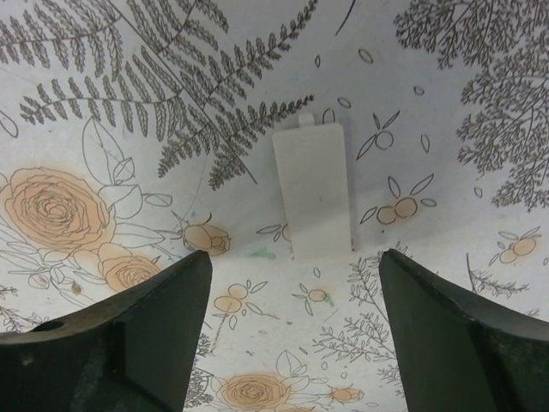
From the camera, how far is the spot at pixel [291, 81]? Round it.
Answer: 12 cm
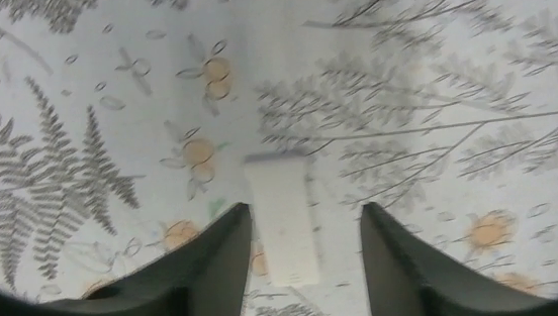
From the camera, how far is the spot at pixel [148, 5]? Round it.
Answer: 17 cm
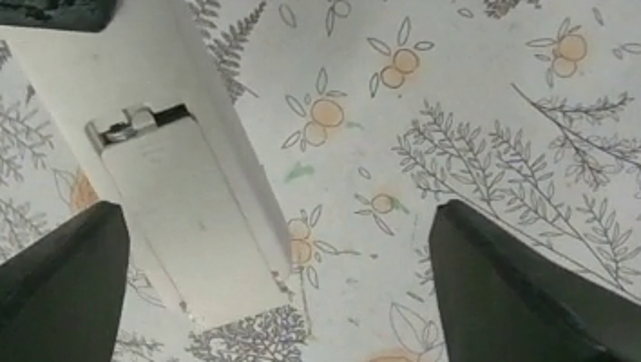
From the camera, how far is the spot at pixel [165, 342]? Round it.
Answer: 35 cm
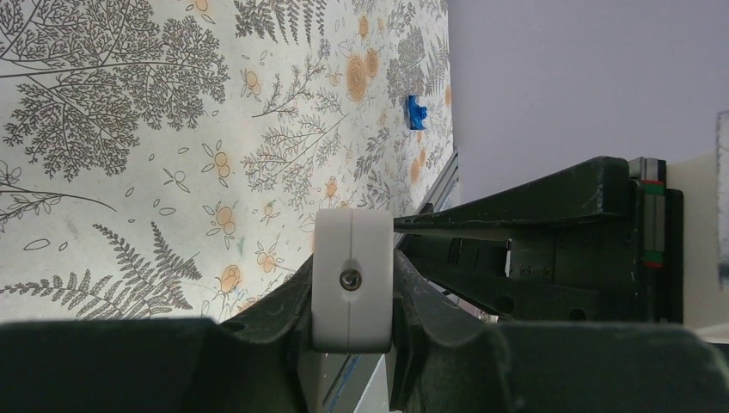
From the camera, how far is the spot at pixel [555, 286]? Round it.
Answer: 14 cm
